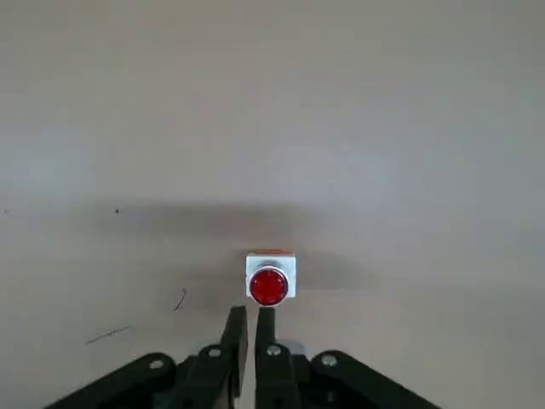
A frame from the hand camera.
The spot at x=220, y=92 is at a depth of twelve inches.
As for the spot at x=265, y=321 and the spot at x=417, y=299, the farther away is the spot at x=417, y=299.
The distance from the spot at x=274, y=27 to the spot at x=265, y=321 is ten inches.
